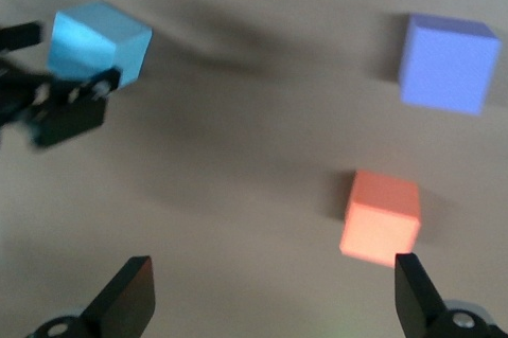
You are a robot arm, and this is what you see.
Q1. Is the orange block seen at (382, 225) more than 10 centimeters wide from edge to edge? True or false?
A1. False.

Q2. The orange block seen at (382, 225) remains still. In the picture, must the blue block seen at (451, 53) travel down or up to get to it?
A2. Down.

